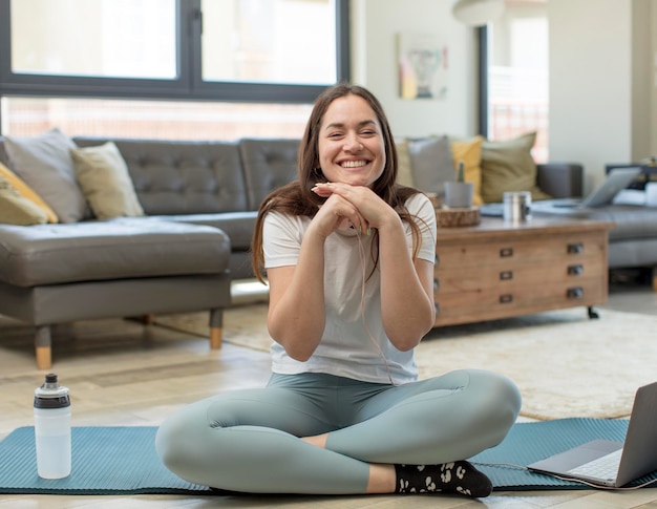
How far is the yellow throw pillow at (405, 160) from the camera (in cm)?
600.0
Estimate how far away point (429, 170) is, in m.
6.10
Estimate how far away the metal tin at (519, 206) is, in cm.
472.7
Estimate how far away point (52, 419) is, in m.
2.21
